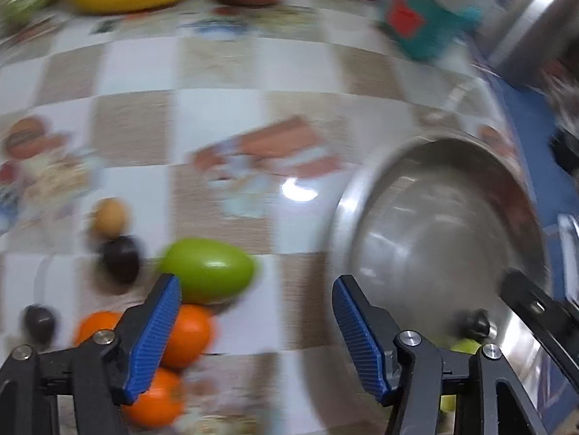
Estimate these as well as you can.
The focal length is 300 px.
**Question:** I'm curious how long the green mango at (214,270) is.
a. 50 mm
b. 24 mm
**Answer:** a. 50 mm

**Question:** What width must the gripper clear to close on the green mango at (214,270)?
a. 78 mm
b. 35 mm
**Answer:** b. 35 mm

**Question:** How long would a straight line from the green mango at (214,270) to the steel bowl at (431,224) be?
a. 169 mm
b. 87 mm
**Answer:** a. 169 mm

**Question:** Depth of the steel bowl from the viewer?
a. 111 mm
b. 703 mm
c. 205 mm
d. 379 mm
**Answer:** c. 205 mm

